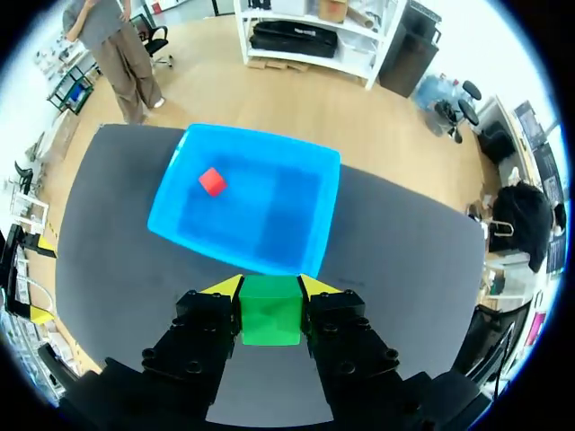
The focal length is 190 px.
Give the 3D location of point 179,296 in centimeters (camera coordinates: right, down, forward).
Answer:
(-16.0, 14.3, 25.7)

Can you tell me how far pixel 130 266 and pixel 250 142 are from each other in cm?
30.9

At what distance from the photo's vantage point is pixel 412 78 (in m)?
1.018

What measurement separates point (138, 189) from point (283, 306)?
0.362 meters

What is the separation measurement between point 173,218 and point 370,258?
12.32 inches

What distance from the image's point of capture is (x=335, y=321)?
0.068 metres

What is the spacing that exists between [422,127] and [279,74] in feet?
4.272

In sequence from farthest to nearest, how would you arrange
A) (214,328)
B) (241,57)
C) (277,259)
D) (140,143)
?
(241,57) > (140,143) > (277,259) > (214,328)

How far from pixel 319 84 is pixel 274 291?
158.9 cm

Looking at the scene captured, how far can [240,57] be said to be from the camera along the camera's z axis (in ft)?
4.530

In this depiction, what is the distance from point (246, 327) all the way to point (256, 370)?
0.803ft

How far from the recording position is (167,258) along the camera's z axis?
27.2 cm

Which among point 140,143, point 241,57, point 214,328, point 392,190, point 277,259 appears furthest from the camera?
point 241,57

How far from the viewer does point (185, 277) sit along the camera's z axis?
26.5 cm

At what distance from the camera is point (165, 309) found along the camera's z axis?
25.0 centimetres

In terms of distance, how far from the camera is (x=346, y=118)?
3.854 feet

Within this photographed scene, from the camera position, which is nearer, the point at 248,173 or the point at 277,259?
the point at 277,259

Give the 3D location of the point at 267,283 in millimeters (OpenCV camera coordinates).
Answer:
(-6, 43, 104)

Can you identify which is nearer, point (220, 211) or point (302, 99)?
point (220, 211)

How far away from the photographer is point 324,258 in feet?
0.886

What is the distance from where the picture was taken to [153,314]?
0.807 feet

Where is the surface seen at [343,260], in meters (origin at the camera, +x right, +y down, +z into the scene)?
(0.100, 0.078, 0.269)

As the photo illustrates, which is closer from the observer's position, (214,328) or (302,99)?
(214,328)
